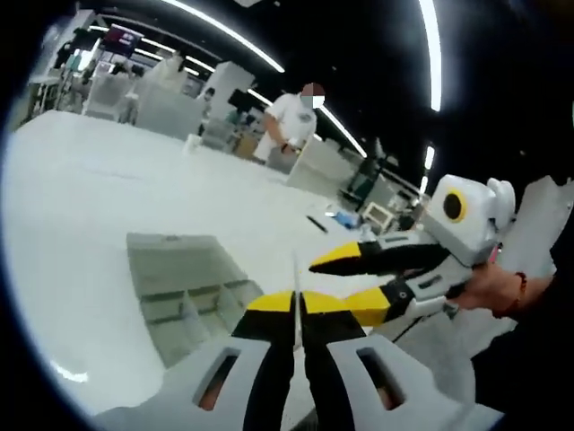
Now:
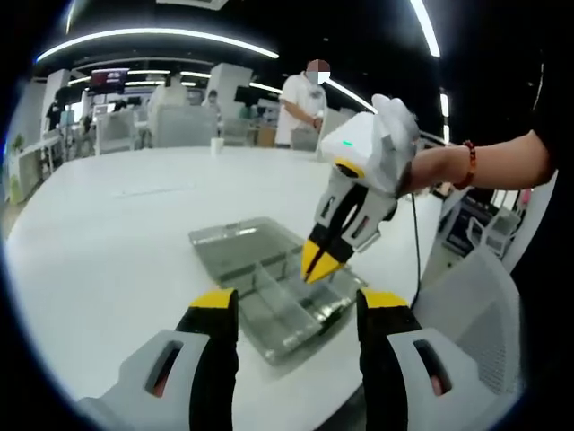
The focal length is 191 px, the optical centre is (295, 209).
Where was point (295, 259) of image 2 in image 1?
[228, 294]
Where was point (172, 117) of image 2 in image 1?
[161, 100]
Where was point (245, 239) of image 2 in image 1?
[182, 257]
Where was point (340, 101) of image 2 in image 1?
[329, 131]
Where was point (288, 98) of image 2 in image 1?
[273, 114]
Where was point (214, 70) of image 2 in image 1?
[220, 66]
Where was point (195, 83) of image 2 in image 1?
[198, 73]
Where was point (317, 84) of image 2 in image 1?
[310, 109]
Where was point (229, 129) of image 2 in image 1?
[212, 130]
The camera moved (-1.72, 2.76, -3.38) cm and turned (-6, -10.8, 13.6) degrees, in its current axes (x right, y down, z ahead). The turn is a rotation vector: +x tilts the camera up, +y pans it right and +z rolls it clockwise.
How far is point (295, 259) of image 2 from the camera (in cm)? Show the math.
Same point in image 1: (228, 294)
Lens distortion: too large to triangulate
Depth ≈ 25.9 cm
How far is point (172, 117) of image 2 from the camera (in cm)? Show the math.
Same point in image 1: (161, 100)
Lens distortion: too large to triangulate
Depth ≈ 91.6 cm
